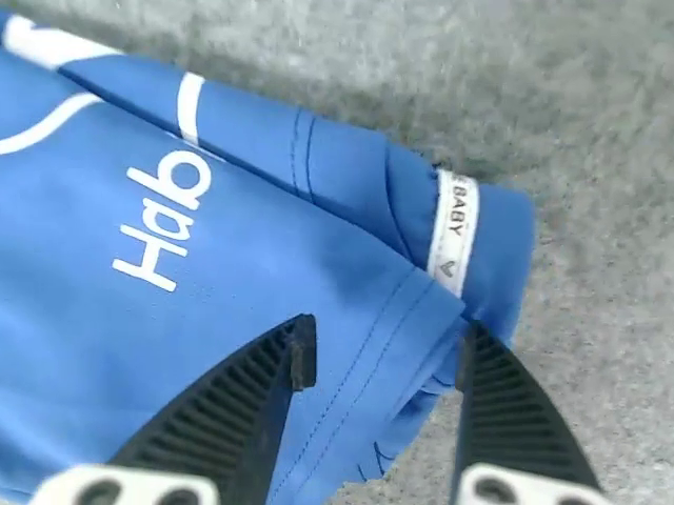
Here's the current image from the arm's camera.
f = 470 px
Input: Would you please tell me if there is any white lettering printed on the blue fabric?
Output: Yes, there is.
Input: Depth estimate for the tabletop at (590, 126), please. Answer in a sentence.
Output: The z-distance from the camera to the tabletop at (590, 126) is 13.8 cm.
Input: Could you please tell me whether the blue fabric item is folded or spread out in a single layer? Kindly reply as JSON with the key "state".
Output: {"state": "folded"}
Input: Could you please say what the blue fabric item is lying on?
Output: On a grey, speckled surface
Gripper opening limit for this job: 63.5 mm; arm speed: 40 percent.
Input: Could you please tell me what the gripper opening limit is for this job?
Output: The gripper opening limit is 63.5 mm.
Input: How big is the depth gap between the surface at (597, 381) and the surface at (573, 79)? Answer in a sentence.
Output: From the camera, the surface at (597, 381) is more distant than the surface at (573, 79) by 4.3 cm.
